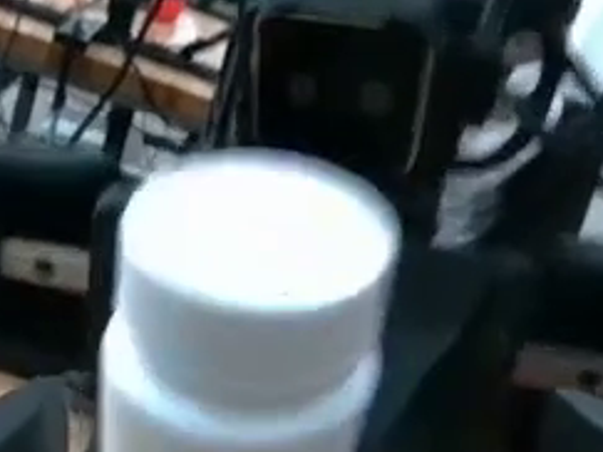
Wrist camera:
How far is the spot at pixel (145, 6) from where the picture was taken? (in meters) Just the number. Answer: 1.607
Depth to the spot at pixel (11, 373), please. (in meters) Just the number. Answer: 0.520
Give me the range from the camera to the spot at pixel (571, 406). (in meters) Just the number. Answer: 0.100
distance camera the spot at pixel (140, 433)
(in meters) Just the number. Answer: 0.108
